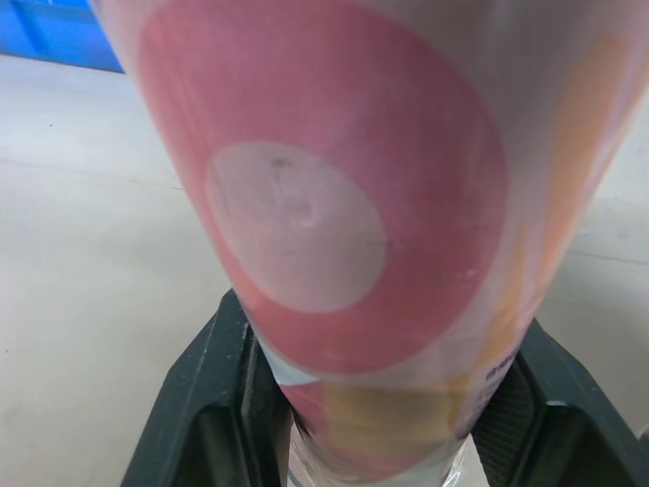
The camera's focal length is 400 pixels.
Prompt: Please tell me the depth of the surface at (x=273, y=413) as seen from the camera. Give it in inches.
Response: Approx. 2.3 in.

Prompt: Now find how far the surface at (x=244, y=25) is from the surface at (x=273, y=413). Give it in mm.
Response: Approx. 51 mm.

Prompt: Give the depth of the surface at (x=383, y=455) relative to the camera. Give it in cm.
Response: Approx. 6.4 cm.

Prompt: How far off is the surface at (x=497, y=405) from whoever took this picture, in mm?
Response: Approx. 65 mm.

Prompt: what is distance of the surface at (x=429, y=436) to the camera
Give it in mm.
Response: Approx. 62 mm.

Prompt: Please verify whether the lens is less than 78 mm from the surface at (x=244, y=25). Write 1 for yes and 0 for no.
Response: 1

